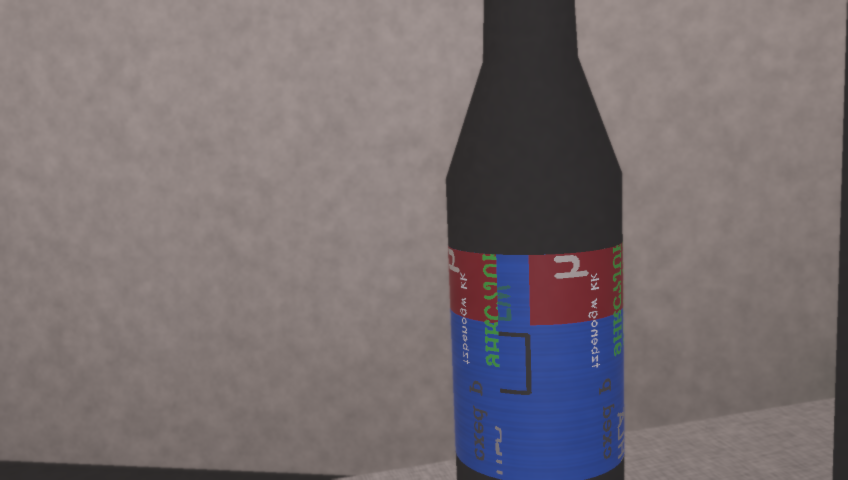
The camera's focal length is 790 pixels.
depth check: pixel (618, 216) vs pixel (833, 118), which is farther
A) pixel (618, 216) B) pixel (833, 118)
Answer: B
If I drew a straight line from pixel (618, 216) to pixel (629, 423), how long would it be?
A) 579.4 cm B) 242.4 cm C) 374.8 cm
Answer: B
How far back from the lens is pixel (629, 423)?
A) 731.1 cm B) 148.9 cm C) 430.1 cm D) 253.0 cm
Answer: D
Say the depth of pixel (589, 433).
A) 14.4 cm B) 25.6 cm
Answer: B
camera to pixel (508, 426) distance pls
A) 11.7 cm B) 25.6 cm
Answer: B
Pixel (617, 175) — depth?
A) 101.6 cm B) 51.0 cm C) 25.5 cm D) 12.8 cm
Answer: C
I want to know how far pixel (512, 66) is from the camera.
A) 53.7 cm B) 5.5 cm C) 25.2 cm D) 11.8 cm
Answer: C
